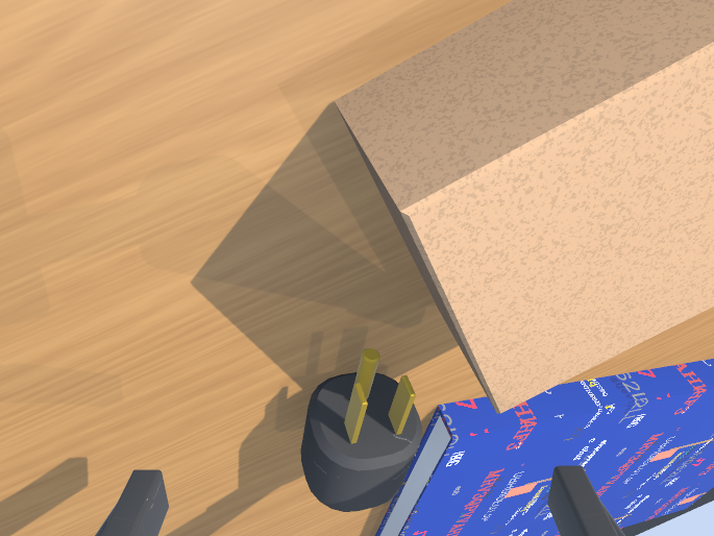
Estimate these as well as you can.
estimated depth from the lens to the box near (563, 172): 7.6 centimeters.
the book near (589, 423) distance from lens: 20.5 centimeters.
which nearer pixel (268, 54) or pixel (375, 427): Pixel (268, 54).
